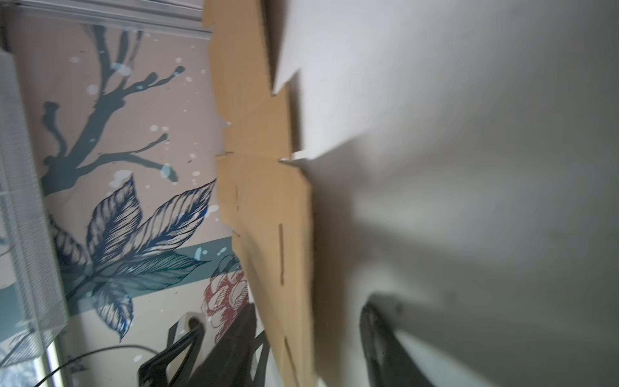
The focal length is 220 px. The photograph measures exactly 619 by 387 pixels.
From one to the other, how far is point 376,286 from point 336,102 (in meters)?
0.08

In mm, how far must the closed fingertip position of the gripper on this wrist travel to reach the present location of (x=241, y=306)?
567

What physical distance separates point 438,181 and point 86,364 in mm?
717

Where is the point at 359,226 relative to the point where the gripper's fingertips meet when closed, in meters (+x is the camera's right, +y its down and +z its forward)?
(0.022, -0.036, 0.001)

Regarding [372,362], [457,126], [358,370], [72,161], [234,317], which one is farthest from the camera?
[234,317]

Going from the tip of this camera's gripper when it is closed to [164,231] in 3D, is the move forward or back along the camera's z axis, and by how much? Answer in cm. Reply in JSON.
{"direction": "forward", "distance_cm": 39.5}

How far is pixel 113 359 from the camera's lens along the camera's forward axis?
0.47 metres

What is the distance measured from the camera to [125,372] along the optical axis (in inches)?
18.90

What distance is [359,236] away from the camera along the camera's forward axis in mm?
97

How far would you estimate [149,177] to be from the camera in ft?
1.54

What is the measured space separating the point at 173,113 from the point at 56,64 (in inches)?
7.53

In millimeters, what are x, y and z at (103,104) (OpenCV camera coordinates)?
(-405, -160, 429)

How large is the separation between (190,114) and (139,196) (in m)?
0.20

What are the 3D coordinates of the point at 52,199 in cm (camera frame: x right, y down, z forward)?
(-48.2, 1.5, 40.9)

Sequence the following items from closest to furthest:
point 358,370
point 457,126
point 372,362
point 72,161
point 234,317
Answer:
1. point 457,126
2. point 372,362
3. point 358,370
4. point 72,161
5. point 234,317

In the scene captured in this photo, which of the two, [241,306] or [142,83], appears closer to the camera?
[142,83]

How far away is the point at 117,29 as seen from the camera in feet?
1.40

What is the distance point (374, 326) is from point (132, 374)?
0.68 meters

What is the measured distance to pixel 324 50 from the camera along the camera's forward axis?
99mm

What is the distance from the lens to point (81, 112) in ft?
1.36

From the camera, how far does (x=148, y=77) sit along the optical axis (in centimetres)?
45.5

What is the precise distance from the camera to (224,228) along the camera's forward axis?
1.793ft

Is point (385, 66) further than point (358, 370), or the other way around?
point (358, 370)

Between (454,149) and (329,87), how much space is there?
0.06m

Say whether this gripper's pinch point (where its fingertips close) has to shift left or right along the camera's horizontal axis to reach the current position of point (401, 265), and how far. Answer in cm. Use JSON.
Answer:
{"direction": "right", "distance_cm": 3.3}

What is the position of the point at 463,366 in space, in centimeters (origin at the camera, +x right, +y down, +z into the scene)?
(4.4, 4.6, 6.1)
